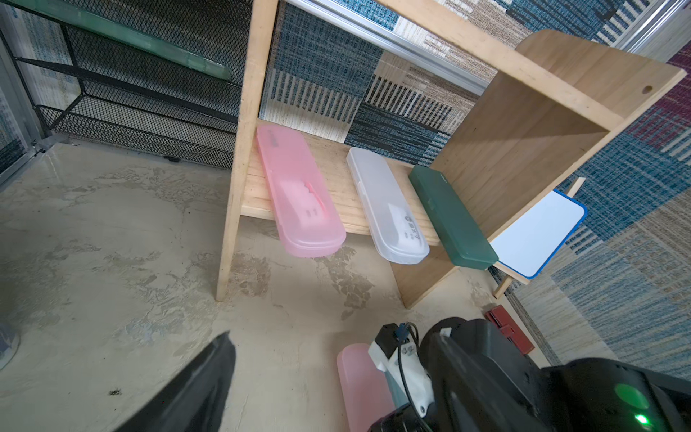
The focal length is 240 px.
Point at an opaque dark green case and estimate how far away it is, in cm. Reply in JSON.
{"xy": [471, 252], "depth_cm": 33.5}
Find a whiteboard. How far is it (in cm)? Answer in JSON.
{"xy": [529, 242], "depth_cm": 60.5}
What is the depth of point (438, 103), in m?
0.622
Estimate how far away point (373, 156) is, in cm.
42.7
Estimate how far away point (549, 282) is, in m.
0.674
